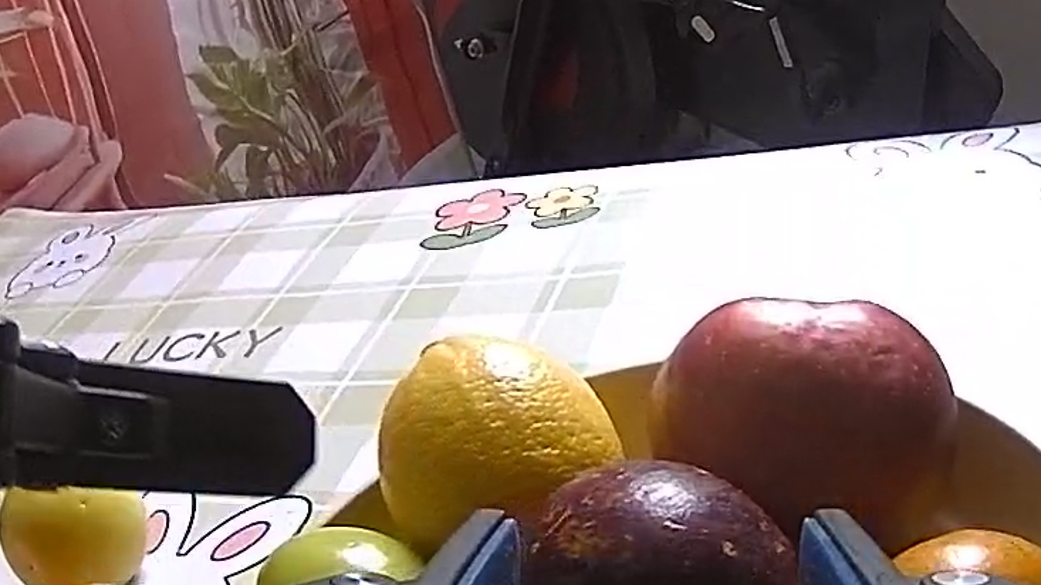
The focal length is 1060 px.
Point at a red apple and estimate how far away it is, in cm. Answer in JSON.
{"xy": [813, 409], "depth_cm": 20.8}
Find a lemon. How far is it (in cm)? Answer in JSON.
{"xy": [489, 422], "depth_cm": 22.6}
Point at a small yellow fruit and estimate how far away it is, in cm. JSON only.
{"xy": [63, 537], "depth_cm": 25.8}
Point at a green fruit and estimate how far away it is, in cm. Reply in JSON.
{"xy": [307, 550], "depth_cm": 21.3}
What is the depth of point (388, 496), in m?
0.24
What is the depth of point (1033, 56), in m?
1.21
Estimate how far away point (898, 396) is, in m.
0.21
